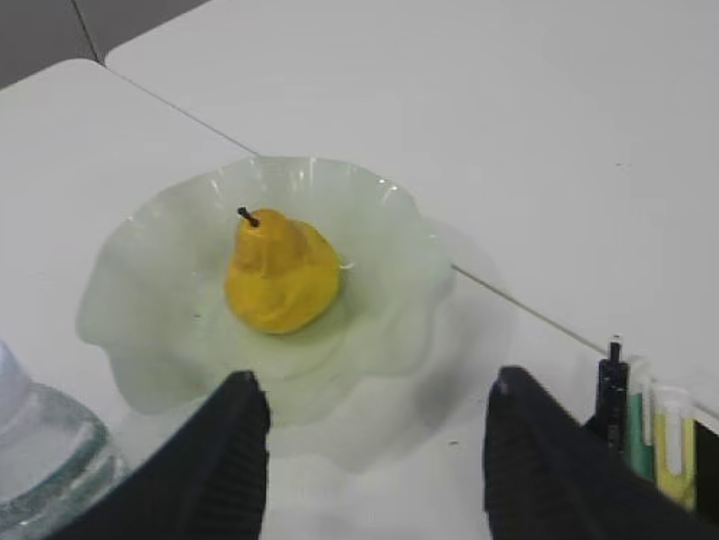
**Question:** Would a 9.5 cm slot accommodate the yellow pear widthwise? Reply YES or NO.
**Answer:** YES.

**Question:** The yellow-green knife — depth? Report lengths in centimeters.
**Answer:** 28.5

**Question:** Estimate the distance that separates the pale green wavy plate at (117, 313) and the yellow-green knife at (673, 446). Report lengths in centimeters.
**Answer:** 31.6

**Question:** Not the pixel distance, the real one: how far is the yellow pear at (282, 272) from the dark pen at (611, 390)? Report lengths in centimeters.
**Answer:** 20.9

